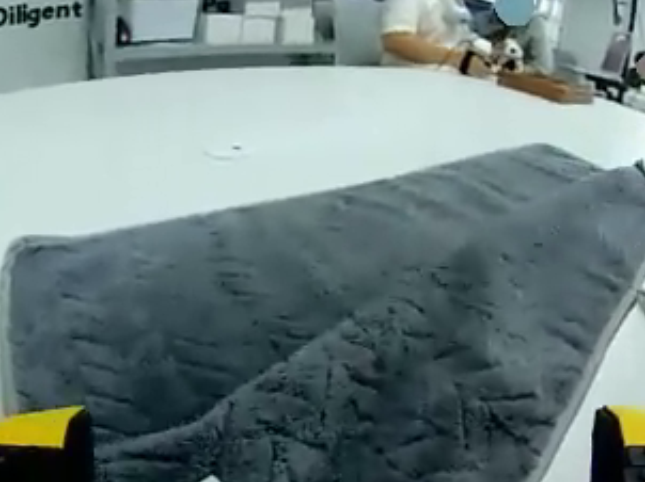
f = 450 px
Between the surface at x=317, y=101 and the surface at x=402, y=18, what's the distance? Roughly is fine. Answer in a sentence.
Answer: The estimated distance from the surface at x=402, y=18 to the surface at x=317, y=101 is 992mm.
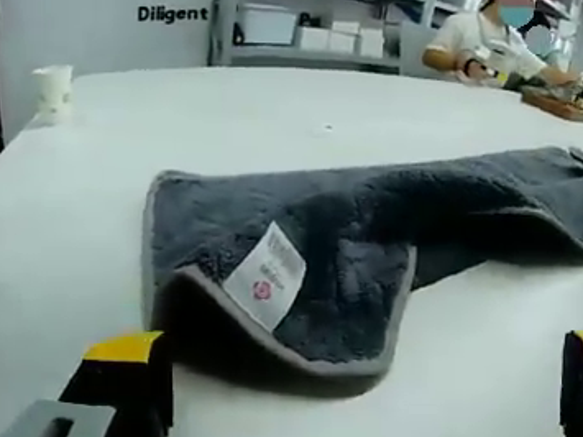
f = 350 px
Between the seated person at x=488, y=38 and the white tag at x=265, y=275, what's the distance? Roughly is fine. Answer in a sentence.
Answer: The estimated distance from the white tag at x=265, y=275 to the seated person at x=488, y=38 is 1787mm.
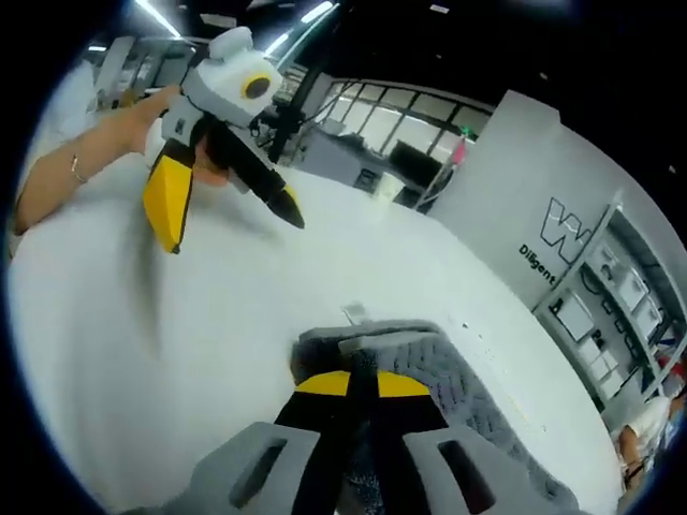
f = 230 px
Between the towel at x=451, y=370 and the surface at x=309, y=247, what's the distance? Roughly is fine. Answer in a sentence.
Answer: The estimated distance from the surface at x=309, y=247 to the towel at x=451, y=370 is 209mm.
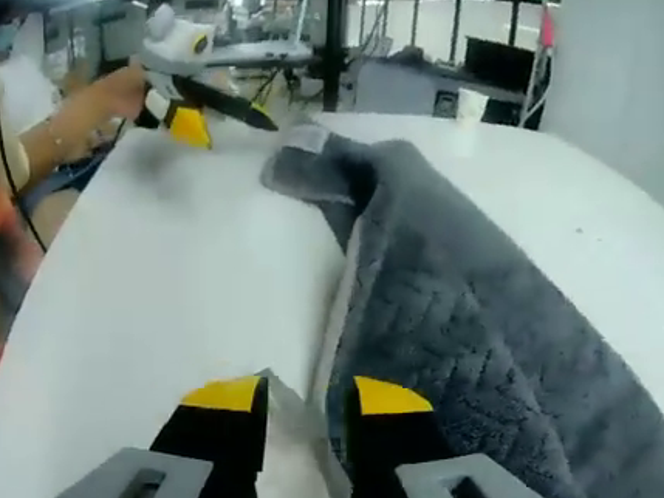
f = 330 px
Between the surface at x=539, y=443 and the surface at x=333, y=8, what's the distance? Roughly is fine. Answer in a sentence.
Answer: The estimated distance from the surface at x=333, y=8 to the surface at x=539, y=443 is 764mm.
